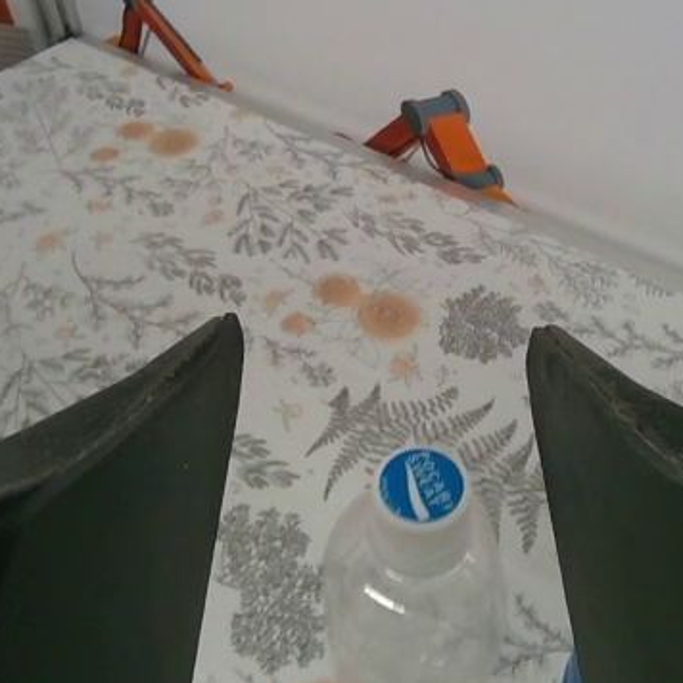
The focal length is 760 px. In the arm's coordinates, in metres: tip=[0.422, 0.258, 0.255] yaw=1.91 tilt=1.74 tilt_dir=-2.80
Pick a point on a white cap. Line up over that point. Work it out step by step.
White cap: at (421, 486)
Spot straight below the gripper: (388, 604)
Error right in the image ~ 0.009 m
Error up in the image ~ 0.018 m
Image right, in the arm's axes = (cos(yaw), sin(yaw)) = (cos(1.91), sin(1.91)) = (-0.333, 0.943)
Image up, in the arm's axes = (-sin(yaw), cos(yaw)) = (-0.943, -0.333)
Move = error right * image right + error up * image up = 0.009 * (-0.333, 0.943) + 0.018 * (-0.943, -0.333) = (-0.020, 0.002) m
Goal = tip + move = (0.422, 0.258) + (-0.020, 0.002) = (0.402, 0.260) m
Length of the move = sqrt((-0.020)**2 + 0.002**2) = 0.02010 m
Lined up to begin with (within 0.02 m)? 0.02010 >= 0.02, so no
